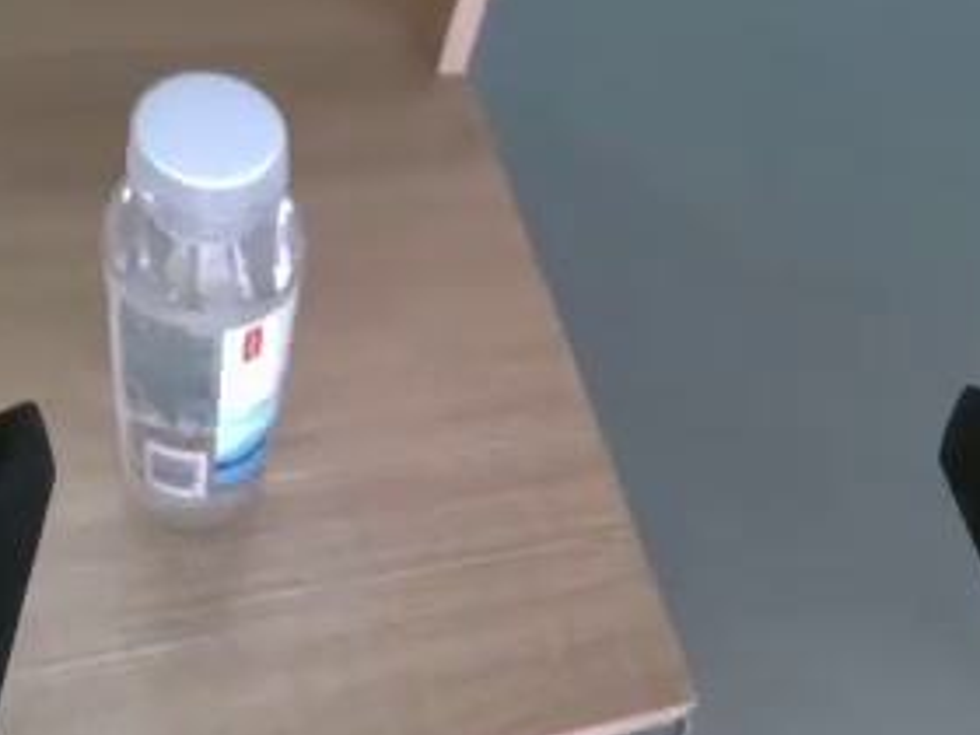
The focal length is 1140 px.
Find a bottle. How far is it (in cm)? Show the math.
Pixel: (201, 222)
Endpoints: (110, 299), (295, 299)
Size in pixels = 295 − 110 = 185 px
Real size ≈ 5.3 cm
Distance = focal length × real size / size in pixels = 1140 × 5.3 / 185 = 32.7 cm
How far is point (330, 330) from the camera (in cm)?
49.7
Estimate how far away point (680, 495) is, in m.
1.386
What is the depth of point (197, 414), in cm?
36.1
